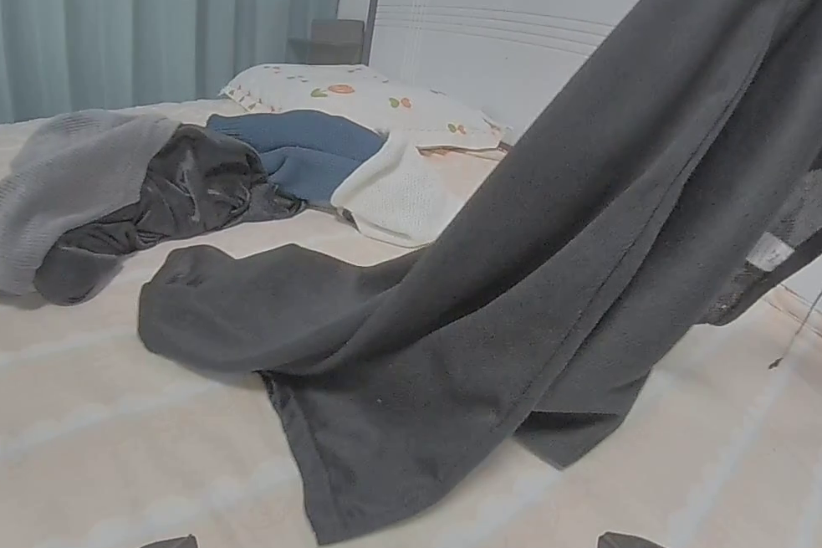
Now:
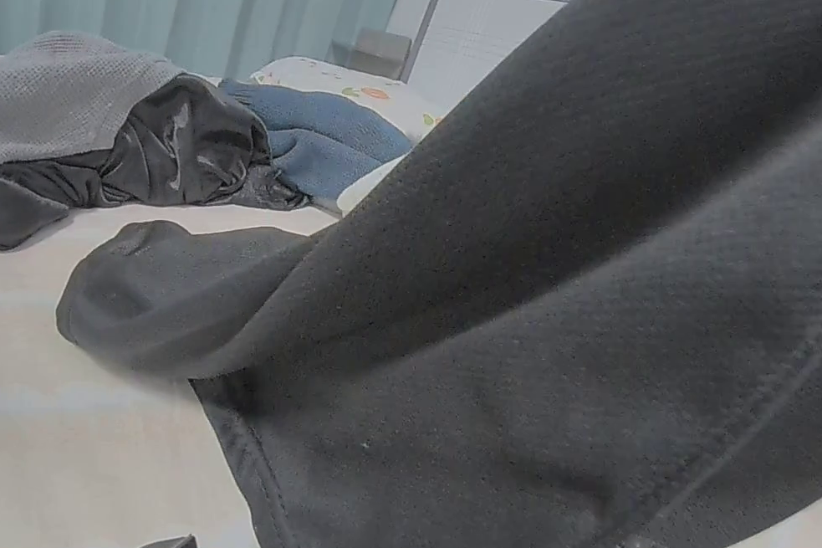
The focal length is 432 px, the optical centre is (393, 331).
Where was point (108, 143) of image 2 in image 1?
[135, 197]
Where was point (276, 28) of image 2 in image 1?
[233, 36]
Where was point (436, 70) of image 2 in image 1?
[393, 48]
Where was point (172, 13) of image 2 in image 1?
[132, 48]
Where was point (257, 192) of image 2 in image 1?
[263, 207]
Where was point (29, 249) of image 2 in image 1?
[97, 296]
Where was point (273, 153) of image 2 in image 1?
[268, 171]
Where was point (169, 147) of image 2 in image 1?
[183, 188]
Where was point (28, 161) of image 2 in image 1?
[78, 228]
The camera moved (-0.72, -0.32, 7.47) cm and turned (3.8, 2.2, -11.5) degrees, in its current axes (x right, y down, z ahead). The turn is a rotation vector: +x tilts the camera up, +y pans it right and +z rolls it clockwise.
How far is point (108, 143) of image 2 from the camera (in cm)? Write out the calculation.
Match in image 1: (135, 197)
Lens distortion: too large to triangulate
Estimated depth ≈ 26.7 cm
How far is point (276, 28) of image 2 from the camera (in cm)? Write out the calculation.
Match in image 1: (233, 36)
Lens distortion: too large to triangulate
Estimated depth ≈ 126.1 cm
